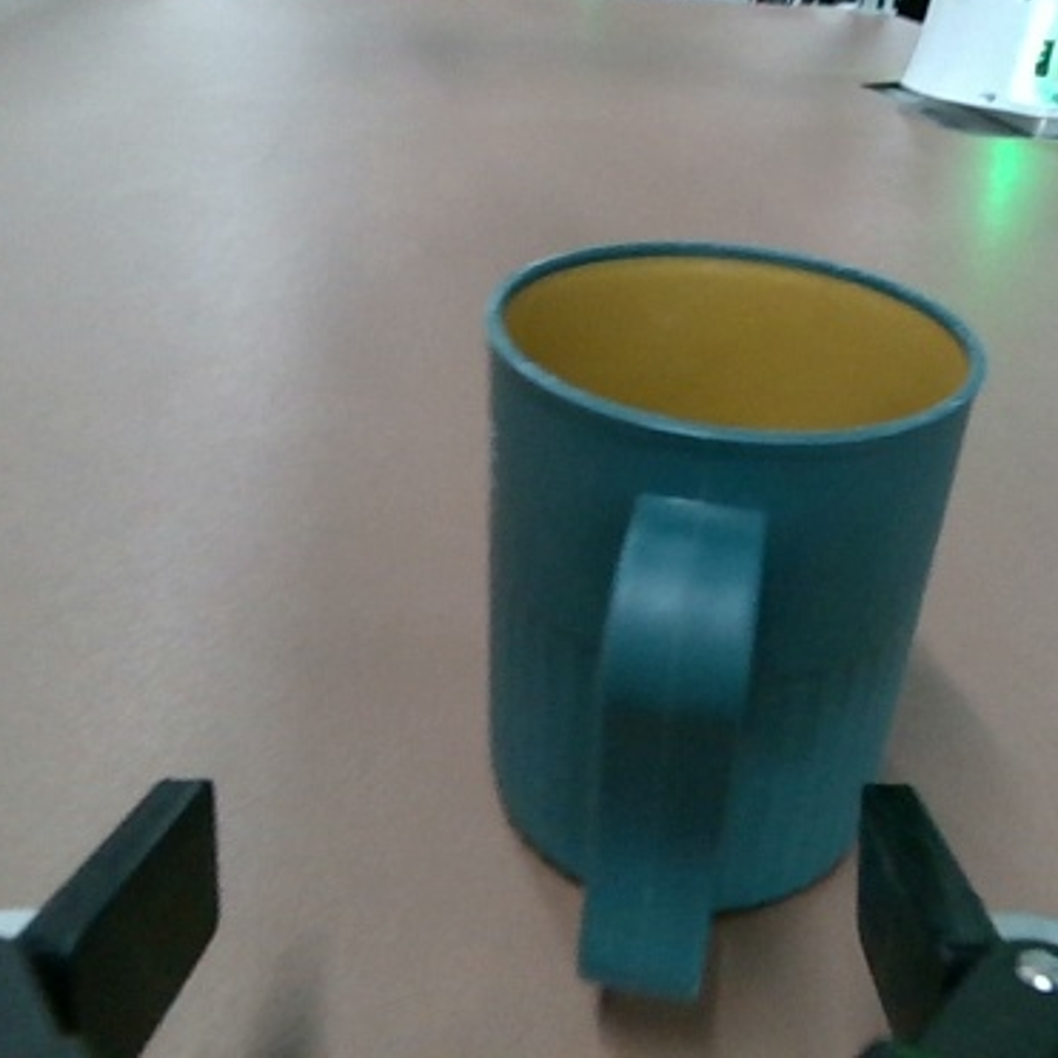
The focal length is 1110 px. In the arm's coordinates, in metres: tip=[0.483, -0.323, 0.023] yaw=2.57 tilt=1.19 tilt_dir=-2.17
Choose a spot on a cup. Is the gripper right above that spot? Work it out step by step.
Cup: pixel (722, 548)
Spot straight below the gripper: (537, 942)
Offset right in the image ≈ 0.022 m
Offset up in the image ≈ -0.001 m
Image right, in the arm's axes = (cos(yaw), sin(yaw)) = (cos(2.57), sin(2.57)) = (-0.841, 0.541)
Image up, in the arm's axes = (-sin(yaw), cos(yaw)) = (-0.541, -0.841)
Move = offset right × image right + offset up × image up = 0.022 × (-0.841, 0.541) + (-0.001) × (-0.541, -0.841) = (-0.018, 0.013) m
New position = tip + move = (0.483, -0.323) + (-0.018, 0.013) = (0.465, -0.310) m
Distance to move = √((-0.018)² + 0.013²) = 0.022 m
Lined up (within 0.02 m)? 0.022 ≥ 0.02, so no
